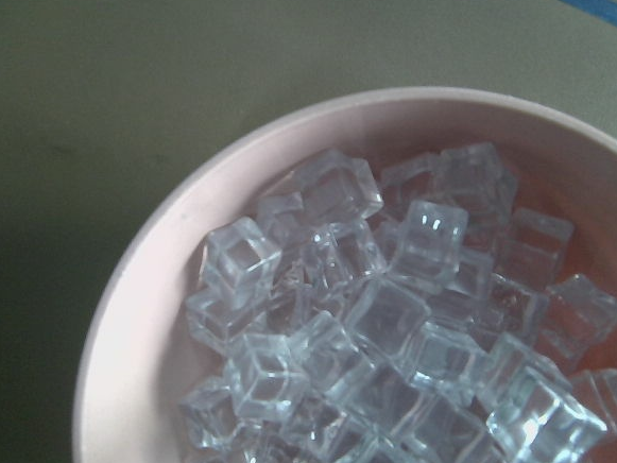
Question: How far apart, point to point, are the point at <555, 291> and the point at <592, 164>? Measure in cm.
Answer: 5.7

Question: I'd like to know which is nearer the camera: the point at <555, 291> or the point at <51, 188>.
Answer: point at <555, 291>

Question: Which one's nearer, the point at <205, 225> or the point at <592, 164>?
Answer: point at <592, 164>

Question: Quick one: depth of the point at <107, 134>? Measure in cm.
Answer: 24.2

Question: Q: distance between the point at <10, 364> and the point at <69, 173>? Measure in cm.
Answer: 9.8

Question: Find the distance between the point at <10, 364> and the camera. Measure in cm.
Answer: 24.4

